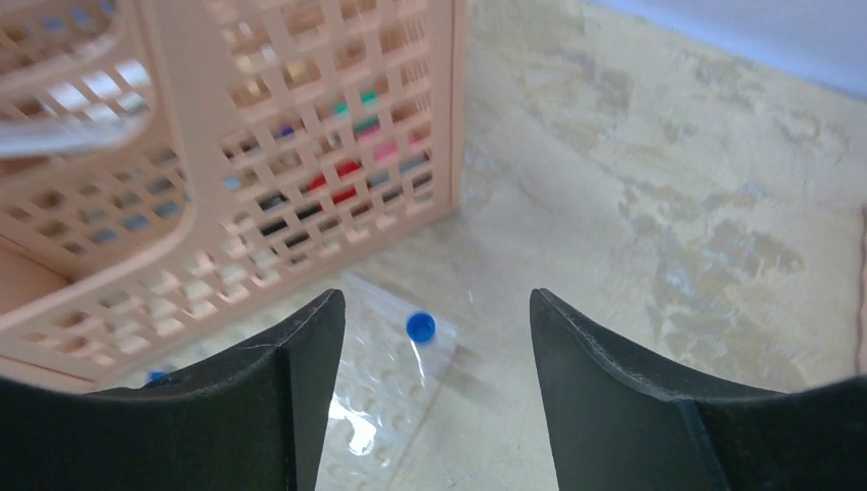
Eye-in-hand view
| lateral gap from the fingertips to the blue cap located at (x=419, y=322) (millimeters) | left by 8 |
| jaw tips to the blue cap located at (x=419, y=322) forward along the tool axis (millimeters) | 15 |
